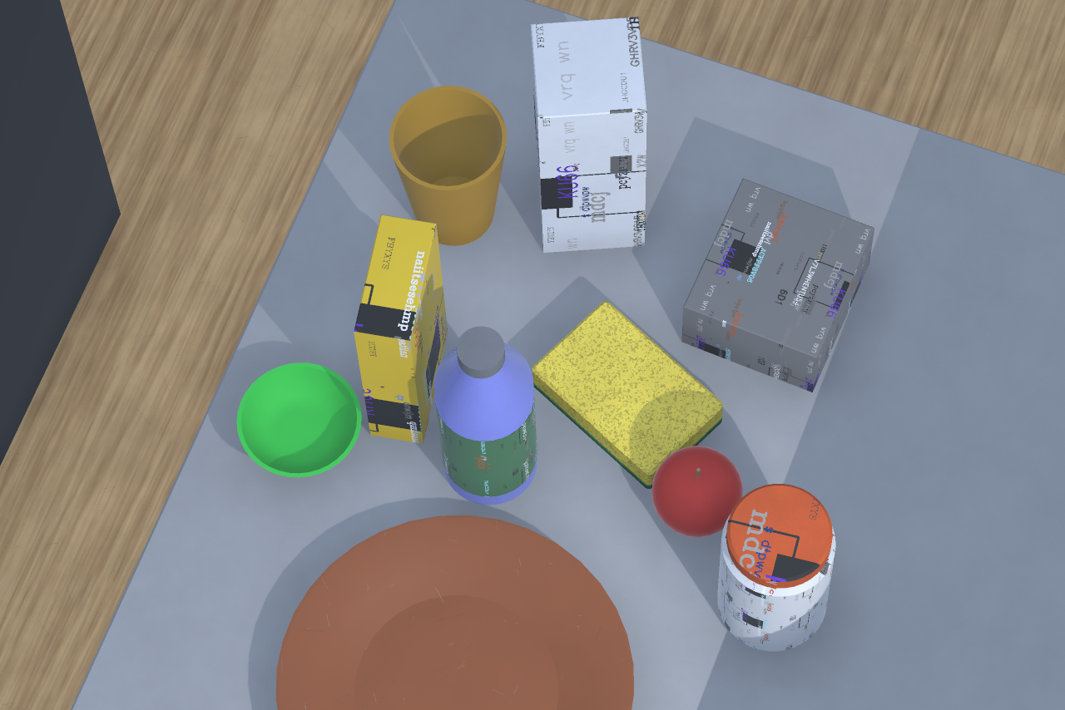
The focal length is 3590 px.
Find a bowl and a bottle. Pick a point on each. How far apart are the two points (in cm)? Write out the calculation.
Bowl: at (299, 420), depth ≈ 241.1 cm
Bottle: at (486, 418), depth ≈ 226.5 cm
Gap in the image plane ≈ 12.8 cm
Depth gap = 241.1 - 226.5 = 14.6 cm
Distance = √(gap in the image plane² + depth gap²) = √(12.8² + 14.6²) = 19.4 cm
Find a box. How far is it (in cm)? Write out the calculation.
Location: (590, 133)
Opposite edges: (536, 137), (646, 131)
Span in pixels = √((646 - 536)² + (137 - 131)²) = 110 px
Real span ≈ 7.1 cm
Depth = focal length × real span / span in pixels = 3590 × 7.1 / 110 = 231.7 cm
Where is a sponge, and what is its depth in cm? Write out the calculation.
Location: (626, 392)
Opposite edges: (565, 337), (685, 447)
Span in pixels = √((685 - 565)² + (447 - 337)²) = 163 px
Real span ≈ 11.2 cm
Depth = focal length × real span / span in pixels = 3590 × 11.2 / 163 = 246.7 cm
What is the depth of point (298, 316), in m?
2.447
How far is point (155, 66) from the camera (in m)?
3.270
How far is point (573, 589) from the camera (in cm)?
234.3
